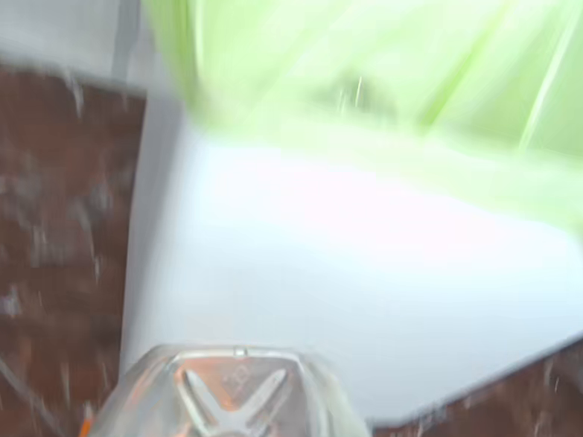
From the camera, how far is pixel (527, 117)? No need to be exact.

About 0.39 m

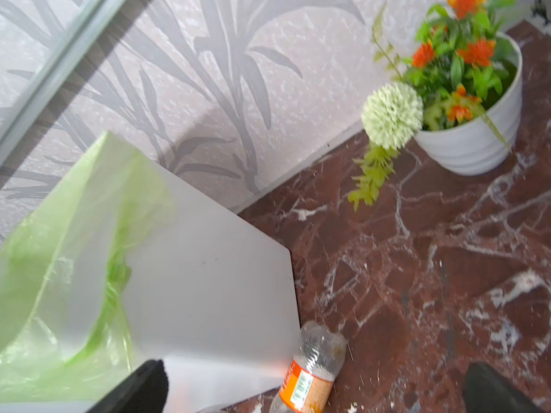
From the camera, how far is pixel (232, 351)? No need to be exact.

About 0.32 m

